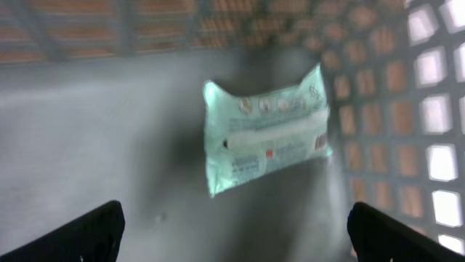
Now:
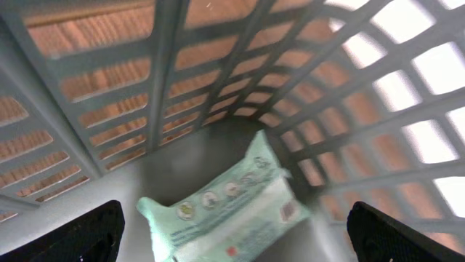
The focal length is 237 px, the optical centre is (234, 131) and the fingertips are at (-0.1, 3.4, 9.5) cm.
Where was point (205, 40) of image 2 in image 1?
out of view
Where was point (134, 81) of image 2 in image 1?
out of view
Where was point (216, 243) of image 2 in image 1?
[261, 141]
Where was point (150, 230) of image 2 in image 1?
[206, 113]
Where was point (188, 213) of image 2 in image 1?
[246, 107]
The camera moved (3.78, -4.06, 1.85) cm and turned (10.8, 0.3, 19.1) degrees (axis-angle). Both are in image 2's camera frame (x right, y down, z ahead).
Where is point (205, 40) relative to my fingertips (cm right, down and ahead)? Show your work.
Match in image 1: out of view, so can't triangulate
Depth ≈ 8.5 cm
Right of the camera = (x − centre x) × depth ÷ focal length = (205 − 234) × 8.5 ÷ 237 = -1.0 cm
Down from the camera = (y − centre y) × depth ÷ focal length = (40 − 131) × 8.5 ÷ 237 = -3.3 cm
From the fingertips = (right, down, depth) − fingertips = (-1.0, -3.3, 8.5) − (-0.1, 3.4, 9.5) = (-0.9, -6.7, -1.0) cm
Would closing now pinch that exact spot? no
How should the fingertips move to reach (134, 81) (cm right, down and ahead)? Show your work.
Match in image 1: out of view, so can't triangulate
Depth ≈ 8.3 cm
Right of the camera = (x − centre x) × depth ÷ focal length = (134 − 234) × 8.3 ÷ 237 = -3.5 cm
Down from the camera = (y − centre y) × depth ÷ focal length = (81 − 131) × 8.3 ÷ 237 = -1.8 cm
From the fingertips = (right, down, depth) − fingertips = (-3.5, -1.8, 8.3) − (-0.1, 3.4, 9.5) = (-3.4, -5.2, -1.2) cm
Would closing now pinch that exact spot? no
